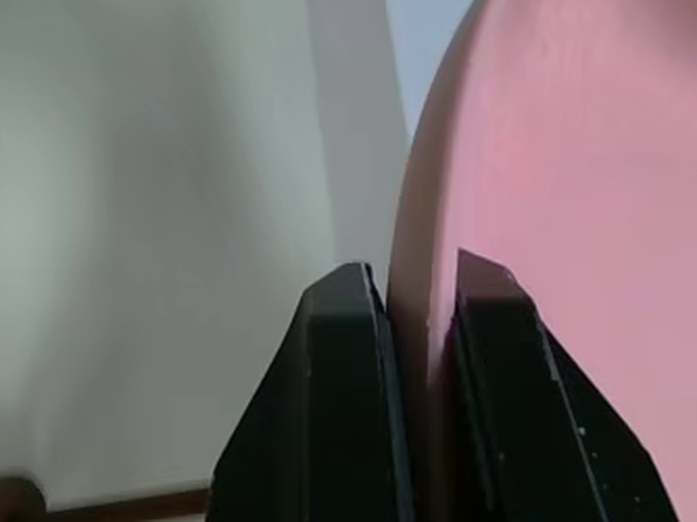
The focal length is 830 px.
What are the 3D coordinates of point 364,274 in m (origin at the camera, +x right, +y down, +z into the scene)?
(0.001, 0.001, 0.084)

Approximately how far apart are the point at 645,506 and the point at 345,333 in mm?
28

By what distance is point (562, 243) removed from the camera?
13.9 cm

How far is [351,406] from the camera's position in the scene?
6.8 centimetres

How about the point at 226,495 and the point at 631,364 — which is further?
the point at 631,364

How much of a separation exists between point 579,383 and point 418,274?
0.71 inches

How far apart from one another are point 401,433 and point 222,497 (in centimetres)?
1.6

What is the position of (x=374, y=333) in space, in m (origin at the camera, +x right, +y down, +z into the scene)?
(0.002, 0.006, 0.074)

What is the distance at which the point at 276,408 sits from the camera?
70 millimetres

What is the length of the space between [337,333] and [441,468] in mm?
15

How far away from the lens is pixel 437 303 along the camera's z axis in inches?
3.05

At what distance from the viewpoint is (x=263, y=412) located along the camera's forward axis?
7.0 cm

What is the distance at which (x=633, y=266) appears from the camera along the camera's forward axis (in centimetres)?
15.3

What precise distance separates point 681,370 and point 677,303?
0.043 feet

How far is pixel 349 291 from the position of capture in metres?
0.080

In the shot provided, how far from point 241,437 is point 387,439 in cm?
1.2

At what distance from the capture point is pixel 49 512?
0.222 metres

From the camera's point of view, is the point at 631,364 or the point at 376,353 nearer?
the point at 376,353

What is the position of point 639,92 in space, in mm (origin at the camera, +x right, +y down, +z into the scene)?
(56, -33, 161)

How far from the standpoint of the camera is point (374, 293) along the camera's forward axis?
0.267 feet
